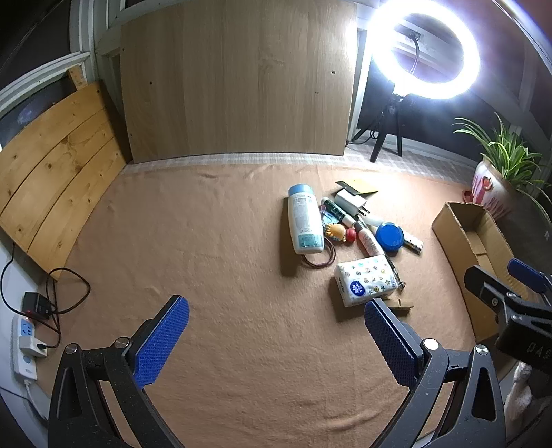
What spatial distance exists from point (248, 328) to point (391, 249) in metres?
0.241

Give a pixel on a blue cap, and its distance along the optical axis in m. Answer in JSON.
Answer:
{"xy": [301, 188], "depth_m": 0.349}

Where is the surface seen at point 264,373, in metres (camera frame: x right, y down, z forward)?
(-0.015, 0.152, 0.200)

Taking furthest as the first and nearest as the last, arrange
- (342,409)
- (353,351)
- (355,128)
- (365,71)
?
(355,128) → (365,71) → (353,351) → (342,409)

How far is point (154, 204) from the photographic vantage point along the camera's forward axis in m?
0.360

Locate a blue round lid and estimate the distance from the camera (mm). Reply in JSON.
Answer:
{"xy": [388, 236], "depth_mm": 307}

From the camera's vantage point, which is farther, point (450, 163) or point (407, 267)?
point (450, 163)

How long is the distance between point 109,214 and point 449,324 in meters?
0.647

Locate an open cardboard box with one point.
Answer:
(473, 241)

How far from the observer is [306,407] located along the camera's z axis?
0.568ft

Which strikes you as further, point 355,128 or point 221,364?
point 355,128

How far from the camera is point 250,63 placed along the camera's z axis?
1.120 ft

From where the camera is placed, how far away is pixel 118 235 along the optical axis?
1.013ft

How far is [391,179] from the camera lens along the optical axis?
440mm

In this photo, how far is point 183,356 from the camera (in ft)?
0.669

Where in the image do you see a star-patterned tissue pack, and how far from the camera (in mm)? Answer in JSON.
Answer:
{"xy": [366, 282], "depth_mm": 243}

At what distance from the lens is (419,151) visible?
585 mm

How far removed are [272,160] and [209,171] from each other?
0.467ft

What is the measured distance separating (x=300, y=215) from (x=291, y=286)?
100mm

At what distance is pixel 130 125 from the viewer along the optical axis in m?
0.391

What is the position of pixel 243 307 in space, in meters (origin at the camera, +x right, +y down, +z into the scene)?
(-0.042, 0.089, 0.249)
